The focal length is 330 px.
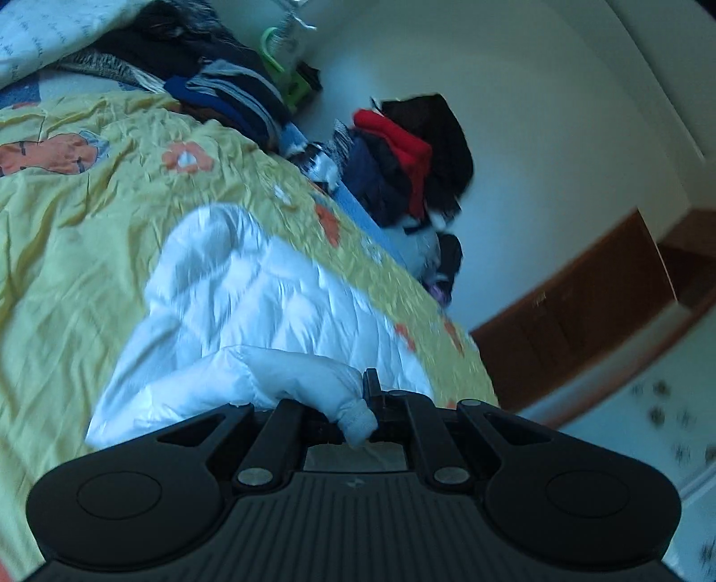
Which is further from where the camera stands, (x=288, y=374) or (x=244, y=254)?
(x=244, y=254)

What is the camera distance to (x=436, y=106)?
1763 millimetres

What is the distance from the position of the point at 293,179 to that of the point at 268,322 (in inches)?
19.59

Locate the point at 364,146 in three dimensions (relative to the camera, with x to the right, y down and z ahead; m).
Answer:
(0.055, -0.830, 1.718)

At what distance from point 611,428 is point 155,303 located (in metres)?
2.07

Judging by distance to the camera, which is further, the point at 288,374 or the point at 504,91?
the point at 504,91

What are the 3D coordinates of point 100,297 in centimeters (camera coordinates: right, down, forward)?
(-23.1, 0.0, 24.2)

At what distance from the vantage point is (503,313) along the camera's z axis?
2469 millimetres

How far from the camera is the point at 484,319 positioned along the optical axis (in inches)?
97.77

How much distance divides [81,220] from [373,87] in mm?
2605

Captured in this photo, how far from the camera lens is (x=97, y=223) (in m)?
0.28

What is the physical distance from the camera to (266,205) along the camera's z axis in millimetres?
577

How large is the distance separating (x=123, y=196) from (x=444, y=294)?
7.122 feet

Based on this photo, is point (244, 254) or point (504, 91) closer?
point (244, 254)

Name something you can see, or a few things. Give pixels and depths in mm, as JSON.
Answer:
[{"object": "crumpled yellow bedspread", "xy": [81, 242], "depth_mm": 253}, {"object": "white garment", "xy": [251, 309], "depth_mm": 359}]

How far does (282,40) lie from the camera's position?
1606 millimetres

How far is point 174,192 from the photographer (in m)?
0.39

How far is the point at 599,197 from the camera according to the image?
6.373ft
